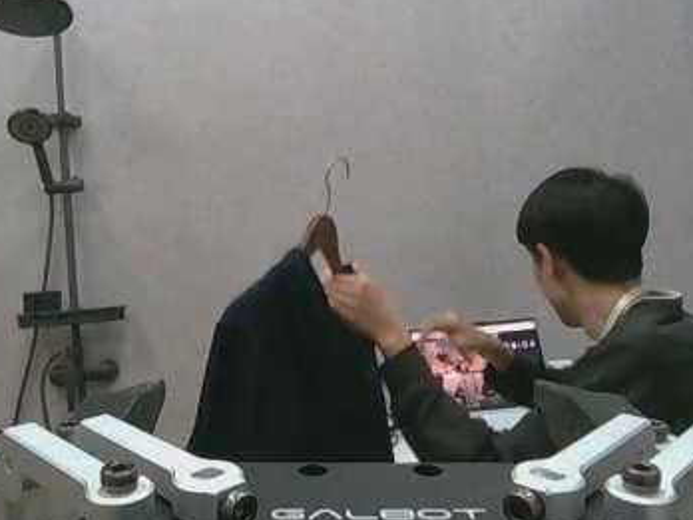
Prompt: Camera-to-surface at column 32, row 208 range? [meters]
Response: 2.17 meters

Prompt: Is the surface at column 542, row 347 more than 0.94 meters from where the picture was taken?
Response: yes

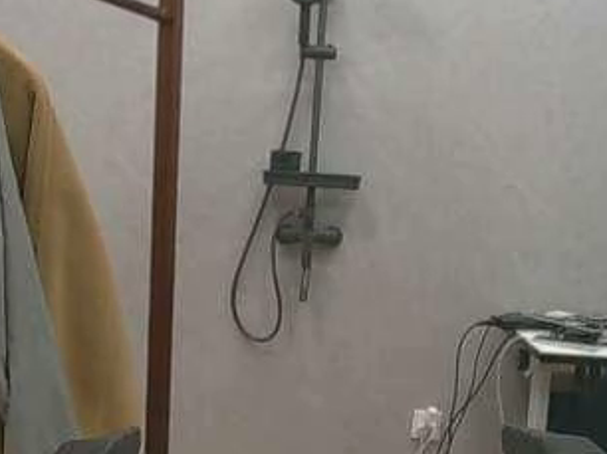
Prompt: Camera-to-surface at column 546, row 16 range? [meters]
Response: 2.25 meters

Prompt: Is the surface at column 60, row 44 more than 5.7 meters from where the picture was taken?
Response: no

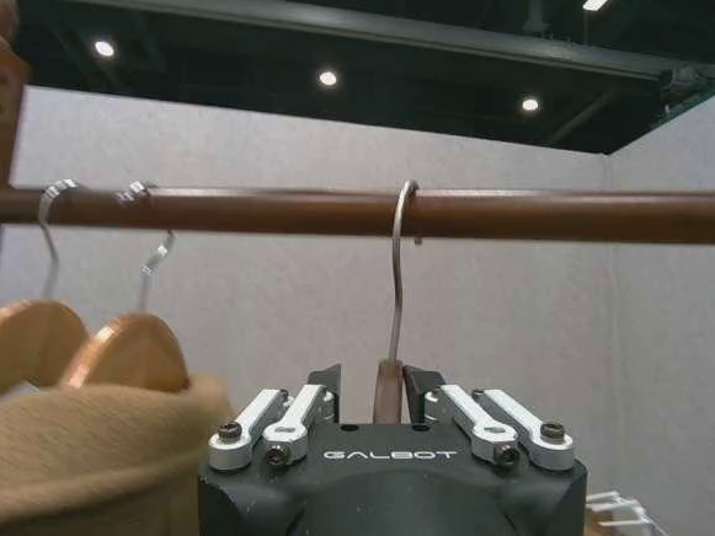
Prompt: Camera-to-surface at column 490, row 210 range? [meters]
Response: 0.22 meters

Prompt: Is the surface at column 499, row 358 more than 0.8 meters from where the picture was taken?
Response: yes

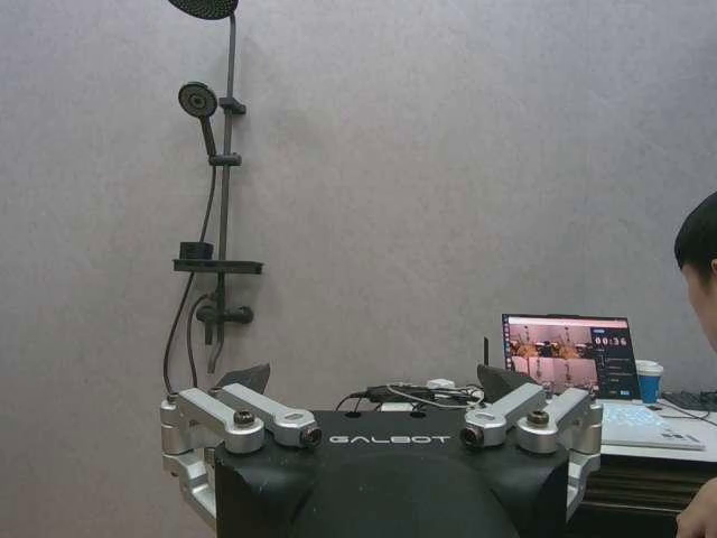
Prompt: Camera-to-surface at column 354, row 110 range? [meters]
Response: 1.47 meters

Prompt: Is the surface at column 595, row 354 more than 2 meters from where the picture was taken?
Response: no

